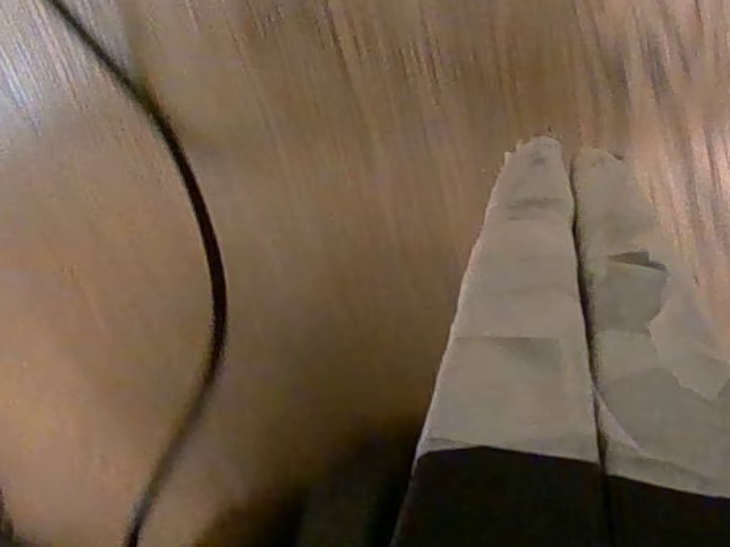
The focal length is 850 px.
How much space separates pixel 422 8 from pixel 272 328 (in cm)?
31.3

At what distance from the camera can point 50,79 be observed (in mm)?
546

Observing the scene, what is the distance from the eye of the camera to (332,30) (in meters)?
0.417

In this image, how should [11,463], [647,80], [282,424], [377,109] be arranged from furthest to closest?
[11,463]
[282,424]
[377,109]
[647,80]

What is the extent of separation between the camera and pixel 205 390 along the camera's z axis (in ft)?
2.461

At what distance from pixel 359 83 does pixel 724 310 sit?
0.218 metres

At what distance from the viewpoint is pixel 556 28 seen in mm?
359

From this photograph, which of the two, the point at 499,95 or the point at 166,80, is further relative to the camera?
the point at 166,80

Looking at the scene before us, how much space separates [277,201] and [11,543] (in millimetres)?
936

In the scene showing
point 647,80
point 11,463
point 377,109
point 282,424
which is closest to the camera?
point 647,80

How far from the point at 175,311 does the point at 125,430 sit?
25.3 cm

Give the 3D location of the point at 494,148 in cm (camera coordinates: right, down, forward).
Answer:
(6.6, -6.3, 42.2)

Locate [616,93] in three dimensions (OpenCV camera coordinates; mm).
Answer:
(114, -81, 367)

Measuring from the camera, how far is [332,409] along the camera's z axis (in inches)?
26.74

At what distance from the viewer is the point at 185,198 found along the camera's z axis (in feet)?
1.874

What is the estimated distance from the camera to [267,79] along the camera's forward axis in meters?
0.462

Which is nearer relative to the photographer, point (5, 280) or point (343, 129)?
point (343, 129)

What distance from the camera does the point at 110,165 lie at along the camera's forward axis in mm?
582

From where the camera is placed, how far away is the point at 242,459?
81.8cm

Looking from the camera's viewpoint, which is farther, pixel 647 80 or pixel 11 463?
pixel 11 463

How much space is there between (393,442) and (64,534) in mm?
707

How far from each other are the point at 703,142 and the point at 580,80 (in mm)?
62

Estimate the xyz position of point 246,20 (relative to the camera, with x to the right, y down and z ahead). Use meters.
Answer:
(-0.060, -0.131, 0.440)
